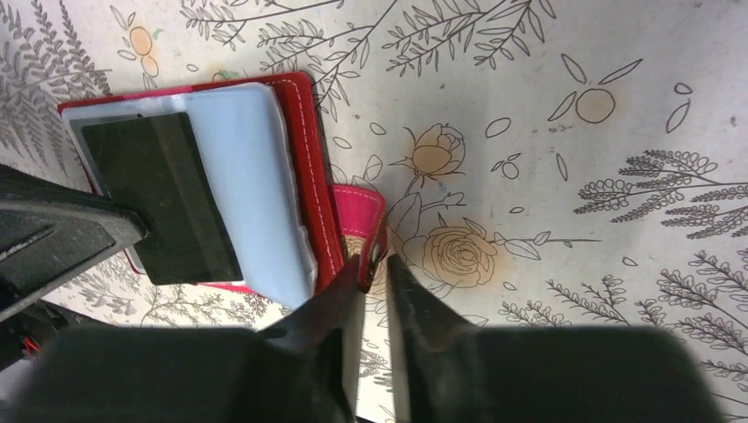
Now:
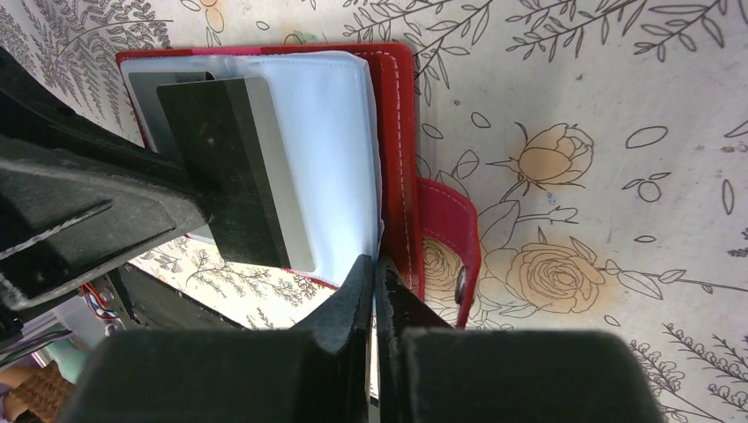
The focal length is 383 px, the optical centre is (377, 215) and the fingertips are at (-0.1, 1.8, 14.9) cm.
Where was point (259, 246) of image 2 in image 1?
[191, 264]
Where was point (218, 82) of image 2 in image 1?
[144, 118]
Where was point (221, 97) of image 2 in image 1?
[148, 131]
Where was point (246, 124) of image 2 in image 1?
[172, 153]
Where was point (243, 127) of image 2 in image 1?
[169, 156]
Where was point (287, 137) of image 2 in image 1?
[209, 160]
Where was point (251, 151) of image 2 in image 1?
[178, 176]
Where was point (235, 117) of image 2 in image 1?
[161, 148]
